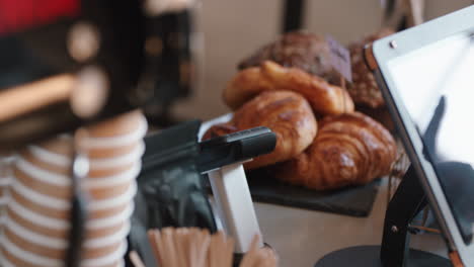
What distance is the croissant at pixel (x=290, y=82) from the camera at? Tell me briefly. About 109.8 cm from the camera.
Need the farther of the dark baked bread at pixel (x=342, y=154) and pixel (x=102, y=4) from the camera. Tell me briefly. It would be the dark baked bread at pixel (x=342, y=154).
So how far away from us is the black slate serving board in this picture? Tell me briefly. 99.3 cm.
